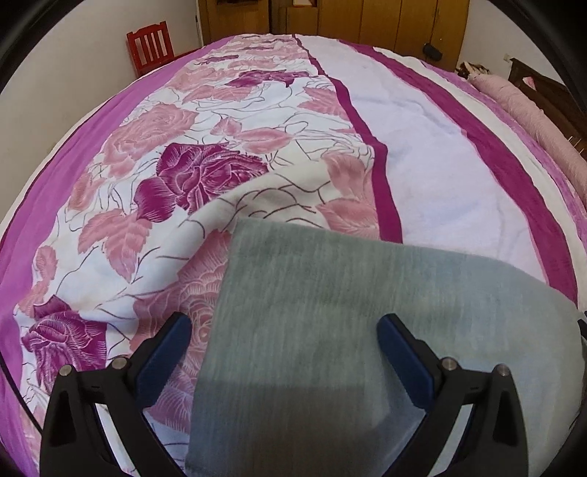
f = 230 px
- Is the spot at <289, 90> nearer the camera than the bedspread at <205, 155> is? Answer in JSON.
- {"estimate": false}
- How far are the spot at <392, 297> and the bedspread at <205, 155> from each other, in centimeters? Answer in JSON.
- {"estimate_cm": 15.1}
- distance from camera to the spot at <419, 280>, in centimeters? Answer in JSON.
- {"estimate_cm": 10.7}
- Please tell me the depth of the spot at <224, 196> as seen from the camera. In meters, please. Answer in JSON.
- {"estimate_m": 0.104}
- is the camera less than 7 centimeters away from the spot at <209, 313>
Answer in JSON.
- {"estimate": false}
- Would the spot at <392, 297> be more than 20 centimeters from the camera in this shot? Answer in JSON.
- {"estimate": false}
